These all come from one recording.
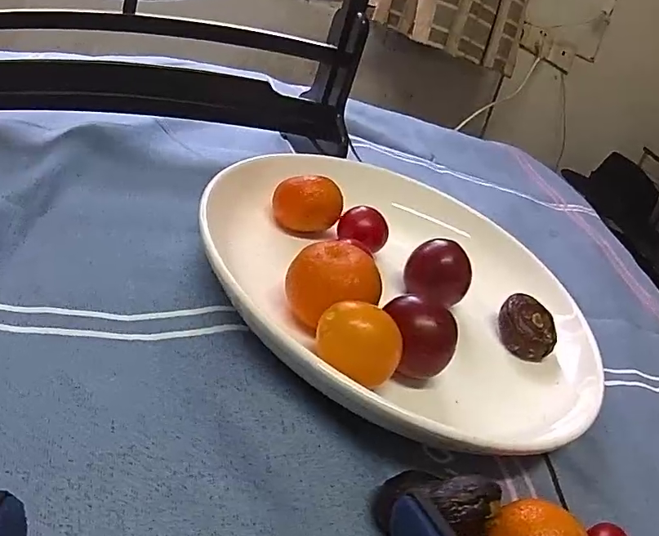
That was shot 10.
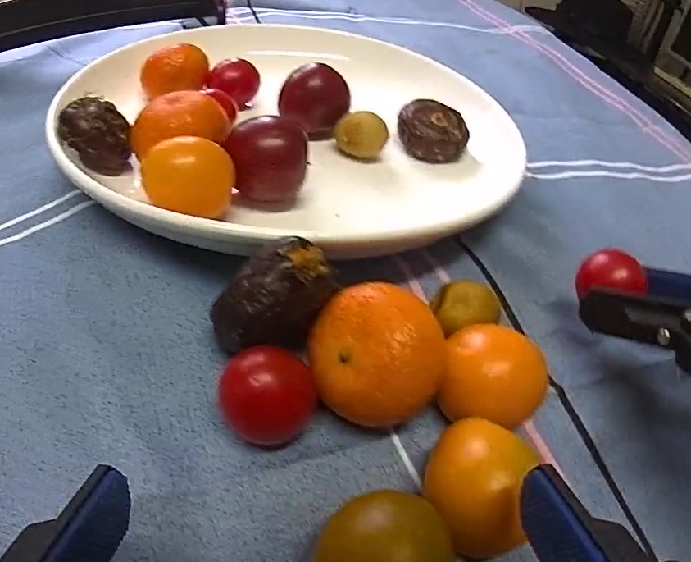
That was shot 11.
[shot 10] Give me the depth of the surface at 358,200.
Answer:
14.6 inches, roughly.
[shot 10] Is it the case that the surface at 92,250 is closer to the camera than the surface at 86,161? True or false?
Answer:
true
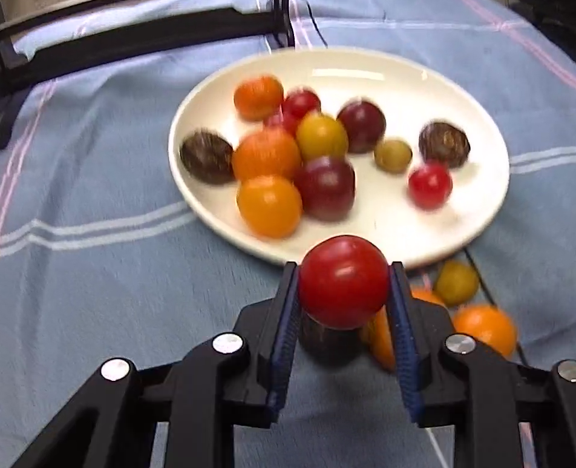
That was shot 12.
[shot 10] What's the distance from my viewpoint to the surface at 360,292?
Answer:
It's roughly 9.0 inches from the lens.
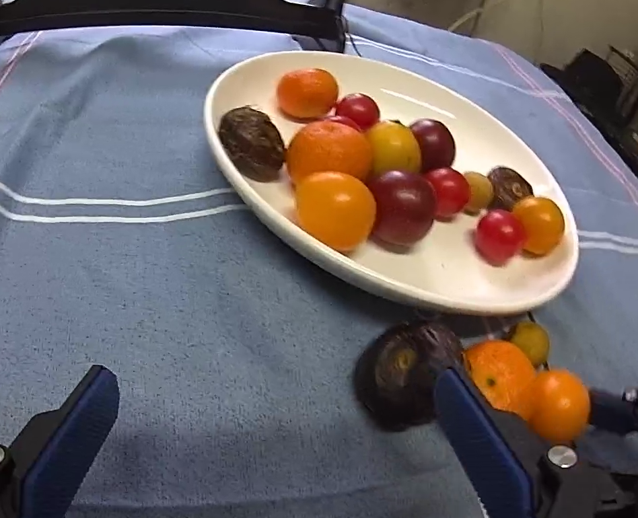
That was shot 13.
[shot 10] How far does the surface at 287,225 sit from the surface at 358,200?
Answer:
Best guess: 3.2 inches.
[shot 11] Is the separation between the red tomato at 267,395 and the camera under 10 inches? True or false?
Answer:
true
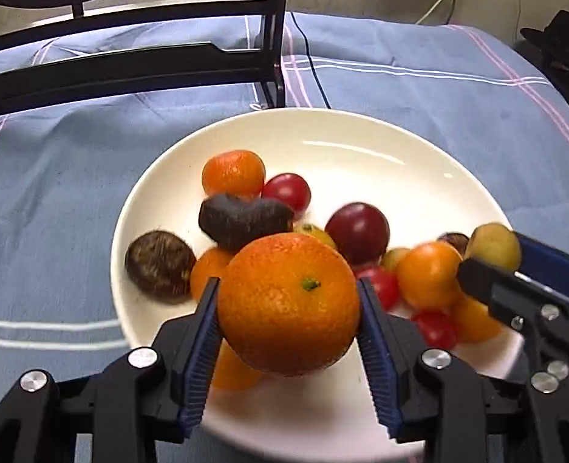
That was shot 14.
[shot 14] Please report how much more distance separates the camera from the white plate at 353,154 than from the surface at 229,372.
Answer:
Depth difference is 5.1 inches.
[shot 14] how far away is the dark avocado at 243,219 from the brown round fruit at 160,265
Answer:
roughly 2.1 inches
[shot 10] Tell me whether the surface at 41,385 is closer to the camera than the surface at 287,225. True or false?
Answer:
true
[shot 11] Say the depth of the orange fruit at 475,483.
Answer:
About 4.8 inches from the camera.
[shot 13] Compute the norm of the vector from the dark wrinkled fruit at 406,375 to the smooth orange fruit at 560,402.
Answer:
3.1 inches
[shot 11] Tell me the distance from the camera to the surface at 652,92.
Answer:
I'd say 36.5 inches.
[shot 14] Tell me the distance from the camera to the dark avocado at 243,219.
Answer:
The dark avocado at 243,219 sits about 6.9 inches away.
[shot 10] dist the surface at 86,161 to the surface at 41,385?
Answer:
Looks like 7.9 inches.
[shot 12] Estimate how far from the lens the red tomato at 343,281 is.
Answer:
Estimated at 4.0 inches.
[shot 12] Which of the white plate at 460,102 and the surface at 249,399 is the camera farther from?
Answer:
The white plate at 460,102, I'd say.
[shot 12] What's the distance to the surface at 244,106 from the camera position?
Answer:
Around 11.4 inches.
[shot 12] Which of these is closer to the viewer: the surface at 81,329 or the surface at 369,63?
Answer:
The surface at 81,329 is in front.
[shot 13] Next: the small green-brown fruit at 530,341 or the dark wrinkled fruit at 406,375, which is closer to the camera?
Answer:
That's the dark wrinkled fruit.
